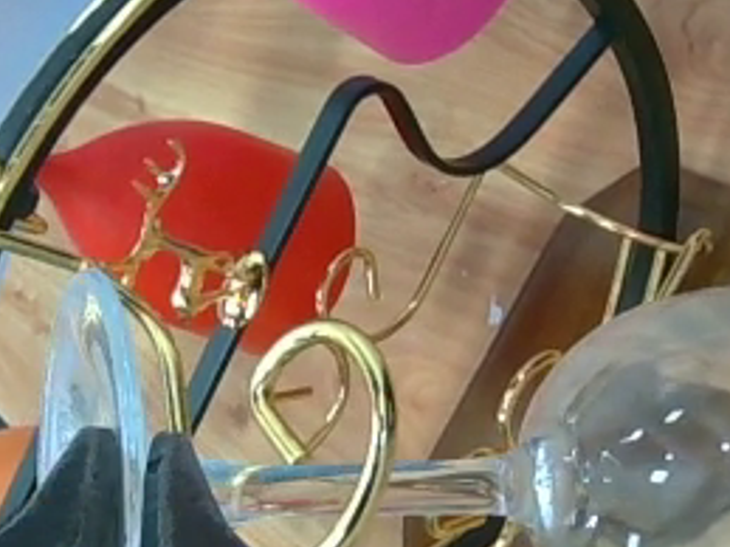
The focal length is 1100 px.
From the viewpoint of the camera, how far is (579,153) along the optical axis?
0.502 meters

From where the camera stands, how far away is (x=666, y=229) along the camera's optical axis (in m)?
0.411

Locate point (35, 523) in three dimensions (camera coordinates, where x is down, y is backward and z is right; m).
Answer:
(0.024, -0.103, -0.032)

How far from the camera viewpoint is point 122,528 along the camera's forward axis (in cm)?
11.4

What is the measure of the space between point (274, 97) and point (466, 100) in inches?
6.01

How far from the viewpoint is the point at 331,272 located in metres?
0.416

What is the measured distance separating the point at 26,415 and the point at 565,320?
45.6 centimetres

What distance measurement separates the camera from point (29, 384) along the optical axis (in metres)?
0.786

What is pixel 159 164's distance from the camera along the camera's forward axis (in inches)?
14.84

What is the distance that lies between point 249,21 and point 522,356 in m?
0.328

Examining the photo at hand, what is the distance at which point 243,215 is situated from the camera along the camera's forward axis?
1.263ft

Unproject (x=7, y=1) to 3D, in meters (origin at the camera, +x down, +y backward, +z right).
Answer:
(-0.221, -0.861, -0.289)

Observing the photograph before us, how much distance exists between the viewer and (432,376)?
20.64 inches

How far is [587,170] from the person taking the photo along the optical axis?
0.496 metres

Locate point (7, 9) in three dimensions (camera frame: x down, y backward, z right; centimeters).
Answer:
(-21.5, -86.3, -29.0)

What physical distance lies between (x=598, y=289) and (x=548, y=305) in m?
0.026
